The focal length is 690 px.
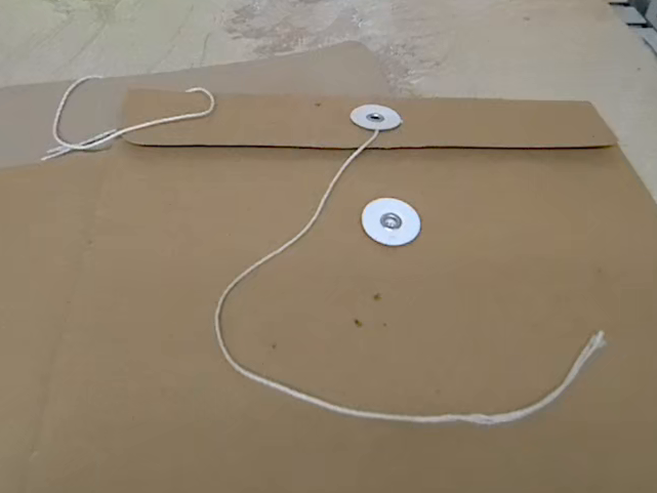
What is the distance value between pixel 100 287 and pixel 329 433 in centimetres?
9.6

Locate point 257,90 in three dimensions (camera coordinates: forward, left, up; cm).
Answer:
(34.1, 3.6, 7.5)

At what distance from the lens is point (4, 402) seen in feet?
0.72

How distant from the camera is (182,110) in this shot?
0.32 metres

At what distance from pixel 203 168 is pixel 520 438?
160 millimetres

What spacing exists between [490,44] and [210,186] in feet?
0.67

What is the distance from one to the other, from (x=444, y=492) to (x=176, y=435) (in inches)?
3.16

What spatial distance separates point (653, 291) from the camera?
269mm

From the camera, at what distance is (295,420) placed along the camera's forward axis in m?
0.22

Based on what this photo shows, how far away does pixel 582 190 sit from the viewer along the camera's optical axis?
1.002ft

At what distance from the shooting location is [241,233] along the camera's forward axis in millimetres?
272

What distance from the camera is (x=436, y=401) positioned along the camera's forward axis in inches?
9.06

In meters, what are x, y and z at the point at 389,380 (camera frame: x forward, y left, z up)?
(0.234, -0.020, -0.039)

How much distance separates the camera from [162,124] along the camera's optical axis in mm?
315

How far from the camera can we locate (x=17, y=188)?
0.28 m

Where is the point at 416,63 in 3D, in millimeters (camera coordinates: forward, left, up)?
(379, -49, 98)
